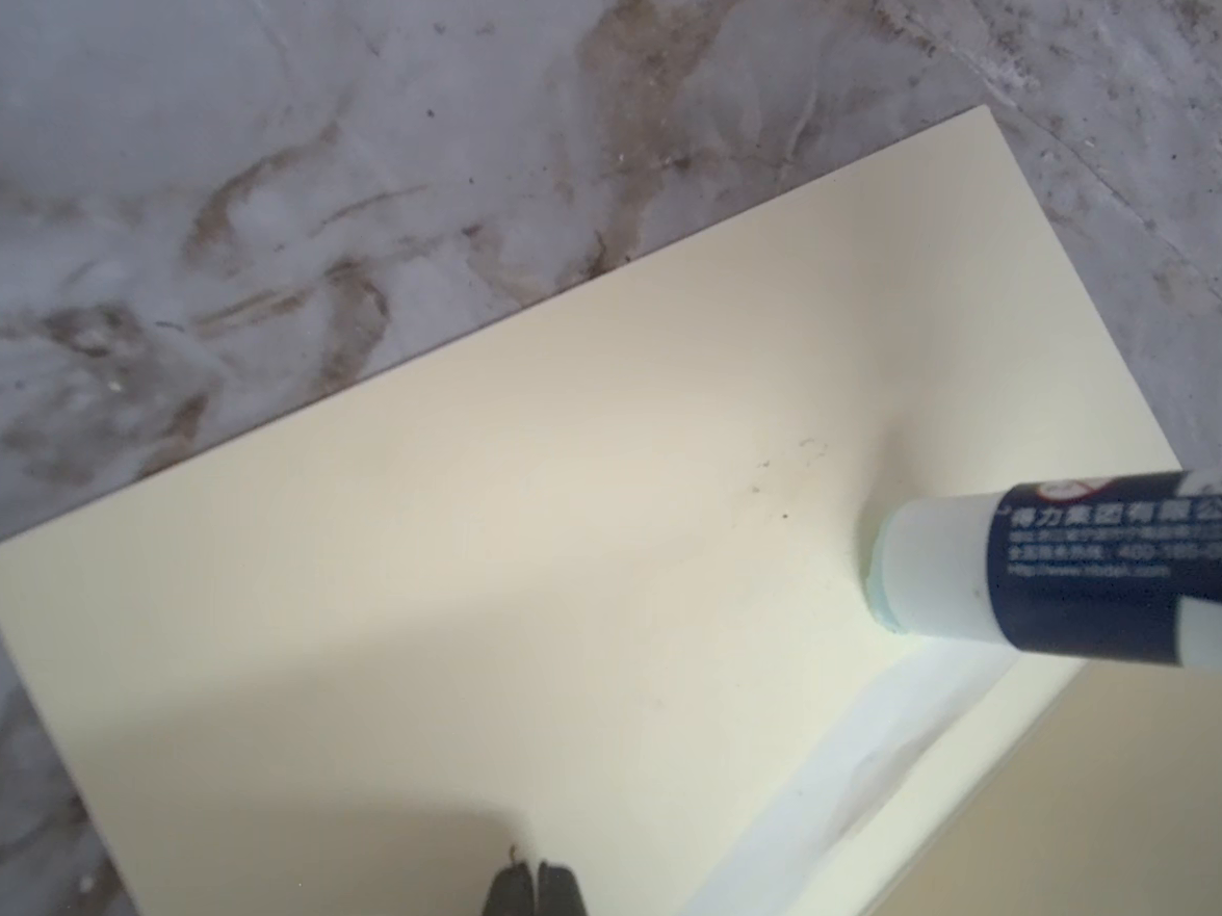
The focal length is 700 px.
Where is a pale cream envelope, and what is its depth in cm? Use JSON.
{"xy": [479, 617], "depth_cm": 10.4}
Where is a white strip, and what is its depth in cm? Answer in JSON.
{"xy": [937, 681], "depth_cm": 13.1}
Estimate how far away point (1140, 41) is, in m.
0.20
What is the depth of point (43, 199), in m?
0.10
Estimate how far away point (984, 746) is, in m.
0.13
